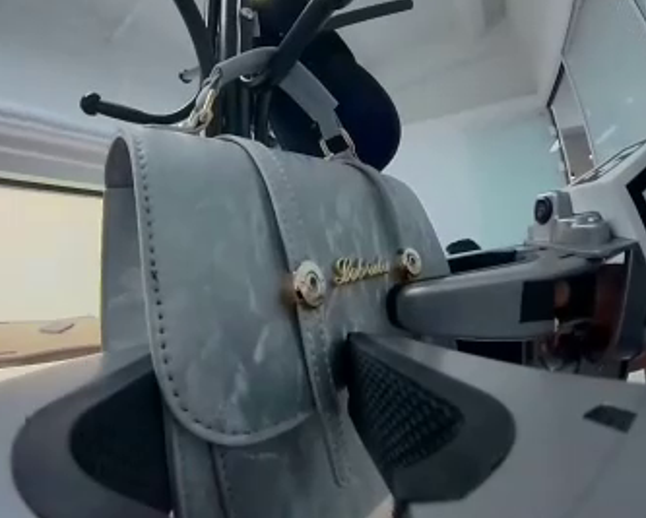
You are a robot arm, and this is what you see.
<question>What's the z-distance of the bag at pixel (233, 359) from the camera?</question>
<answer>The depth is 81 millimeters.</answer>
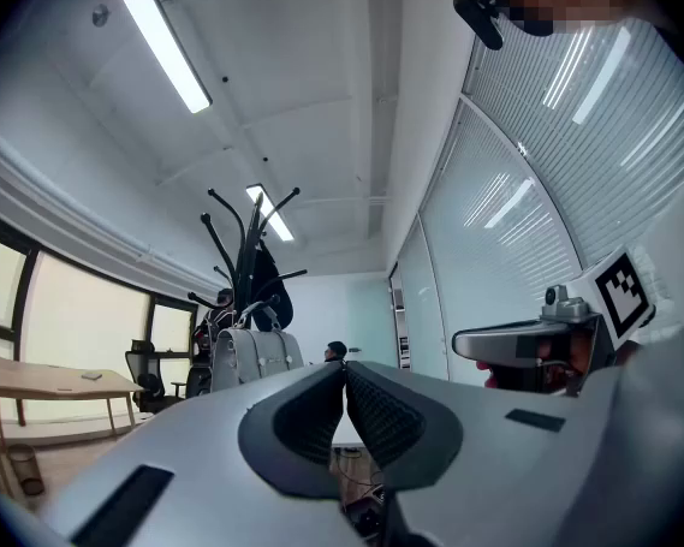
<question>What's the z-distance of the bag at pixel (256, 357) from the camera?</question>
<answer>The depth is 312 millimeters.</answer>
